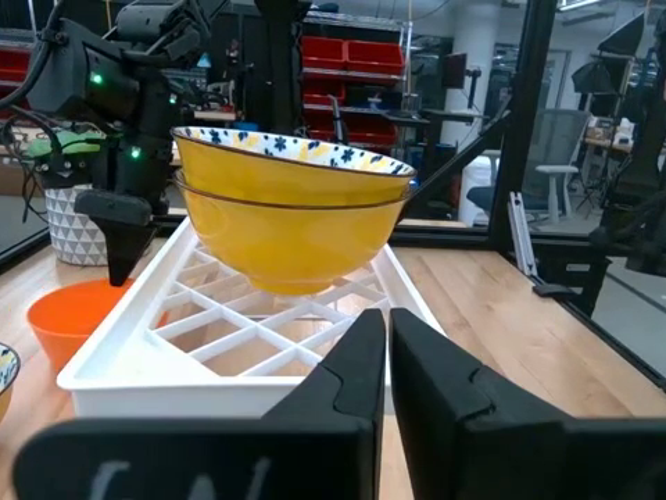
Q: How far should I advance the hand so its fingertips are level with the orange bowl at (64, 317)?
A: Along the tool axis, the orange bowl at (64, 317) sits beyond the tool tip by 28.5 cm.
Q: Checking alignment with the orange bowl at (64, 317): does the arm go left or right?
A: The orange bowl at (64, 317) is positioned to the gripper's left.
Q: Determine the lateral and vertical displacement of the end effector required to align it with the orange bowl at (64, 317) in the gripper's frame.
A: In gripper coordinates, pointing the fingers straight at the orange bowl at (64, 317) calls for a shift of 28.4 cm left and 14.7 cm down.
